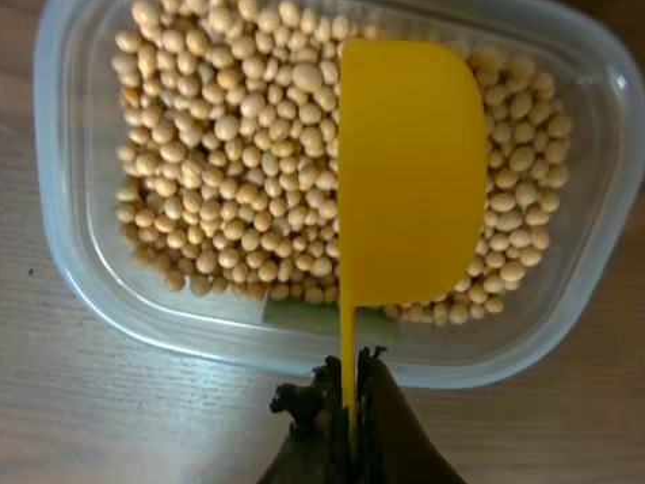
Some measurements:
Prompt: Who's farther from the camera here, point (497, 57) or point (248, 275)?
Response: Point (248, 275).

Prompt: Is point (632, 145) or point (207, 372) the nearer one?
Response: Point (632, 145).

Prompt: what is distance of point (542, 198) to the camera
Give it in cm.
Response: 13.5cm.

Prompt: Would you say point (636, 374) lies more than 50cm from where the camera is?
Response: Nope.

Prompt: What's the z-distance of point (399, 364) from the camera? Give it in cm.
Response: 14.3cm.

